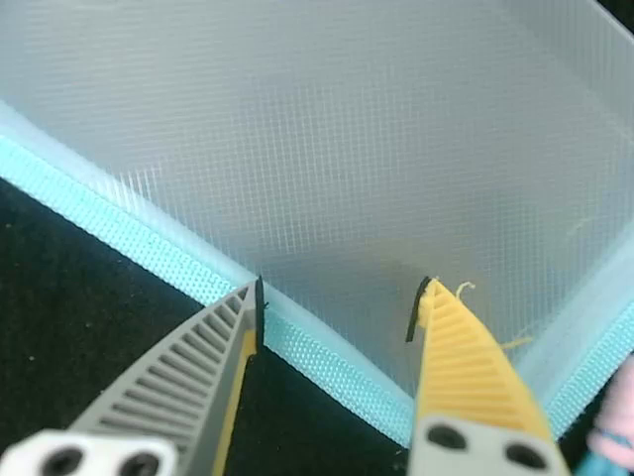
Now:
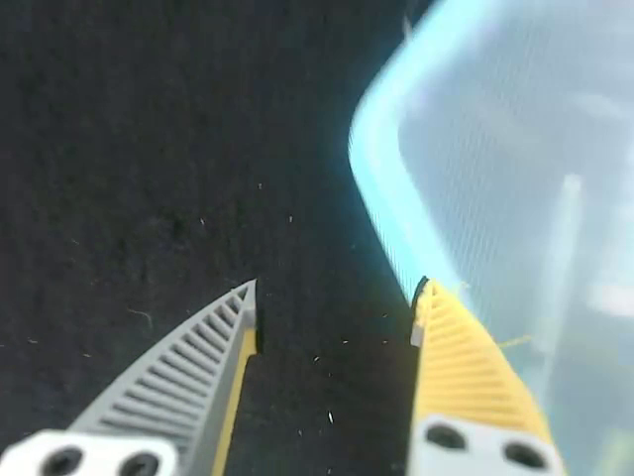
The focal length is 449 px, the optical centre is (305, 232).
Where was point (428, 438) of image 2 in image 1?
on the gripper
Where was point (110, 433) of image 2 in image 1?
on the gripper
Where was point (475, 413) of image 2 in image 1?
on the gripper
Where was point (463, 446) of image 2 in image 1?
on the gripper
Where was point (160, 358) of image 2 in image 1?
on the gripper
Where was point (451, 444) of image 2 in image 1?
on the gripper
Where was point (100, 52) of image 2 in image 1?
out of view
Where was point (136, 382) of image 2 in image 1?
on the gripper
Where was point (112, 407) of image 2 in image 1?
on the gripper
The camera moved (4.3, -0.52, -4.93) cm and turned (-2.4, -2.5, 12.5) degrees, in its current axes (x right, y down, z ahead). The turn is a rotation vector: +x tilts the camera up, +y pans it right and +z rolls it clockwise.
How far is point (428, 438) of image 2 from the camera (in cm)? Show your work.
In image 1: it moves with the camera, so can't triangulate
Depth by eye ≈ 8.1 cm
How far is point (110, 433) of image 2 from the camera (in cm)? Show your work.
In image 1: it moves with the camera, so can't triangulate
Depth by eye ≈ 7.8 cm
